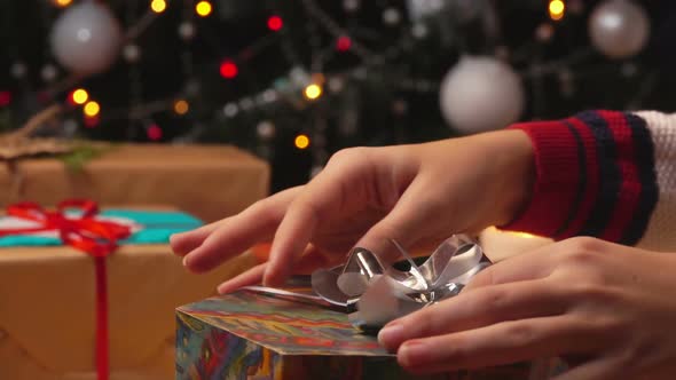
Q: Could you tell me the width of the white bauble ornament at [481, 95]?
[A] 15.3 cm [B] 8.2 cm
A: B
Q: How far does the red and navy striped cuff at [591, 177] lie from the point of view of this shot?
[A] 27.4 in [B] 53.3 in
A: A
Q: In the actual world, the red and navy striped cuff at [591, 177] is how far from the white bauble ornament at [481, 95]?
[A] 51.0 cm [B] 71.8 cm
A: B
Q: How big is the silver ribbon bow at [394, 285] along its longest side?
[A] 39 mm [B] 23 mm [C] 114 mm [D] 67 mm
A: D
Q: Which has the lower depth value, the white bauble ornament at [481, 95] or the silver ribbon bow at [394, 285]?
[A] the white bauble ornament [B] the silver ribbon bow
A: B
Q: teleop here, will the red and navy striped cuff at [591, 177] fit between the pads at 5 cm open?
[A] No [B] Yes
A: A
